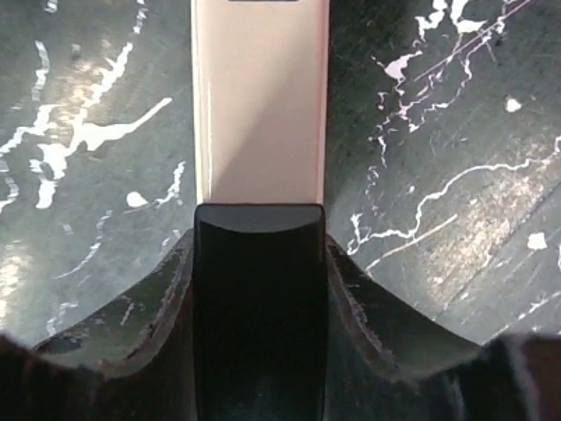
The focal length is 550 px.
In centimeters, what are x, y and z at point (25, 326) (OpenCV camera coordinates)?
(-10.2, 4.7, 21.9)

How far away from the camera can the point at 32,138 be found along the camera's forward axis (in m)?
0.182

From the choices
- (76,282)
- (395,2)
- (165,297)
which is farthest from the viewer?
(76,282)

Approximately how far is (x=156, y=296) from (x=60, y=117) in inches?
4.11

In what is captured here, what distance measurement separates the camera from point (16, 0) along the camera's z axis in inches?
6.38

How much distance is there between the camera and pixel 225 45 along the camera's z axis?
0.099m

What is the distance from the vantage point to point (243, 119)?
0.334 ft

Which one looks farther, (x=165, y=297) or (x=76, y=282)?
(x=76, y=282)

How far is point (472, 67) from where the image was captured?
0.528 feet

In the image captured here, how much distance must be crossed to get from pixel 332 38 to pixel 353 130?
0.097 feet

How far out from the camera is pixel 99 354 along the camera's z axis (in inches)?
2.82

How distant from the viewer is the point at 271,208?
105mm

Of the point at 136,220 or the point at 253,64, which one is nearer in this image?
the point at 253,64

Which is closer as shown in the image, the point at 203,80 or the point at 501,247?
the point at 203,80

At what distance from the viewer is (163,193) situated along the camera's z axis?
0.615 feet

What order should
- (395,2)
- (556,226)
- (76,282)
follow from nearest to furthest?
(395,2) < (556,226) < (76,282)

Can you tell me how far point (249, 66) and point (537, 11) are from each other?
3.92 inches

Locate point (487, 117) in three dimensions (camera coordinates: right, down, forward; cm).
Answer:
(6.4, -2.9, 16.7)

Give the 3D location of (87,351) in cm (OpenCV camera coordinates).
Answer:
(-2.6, 1.9, 7.3)

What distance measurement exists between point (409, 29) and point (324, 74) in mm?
69

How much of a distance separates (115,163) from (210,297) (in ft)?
0.307

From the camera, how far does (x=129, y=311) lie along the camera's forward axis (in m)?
0.092

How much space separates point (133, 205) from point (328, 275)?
0.316 feet
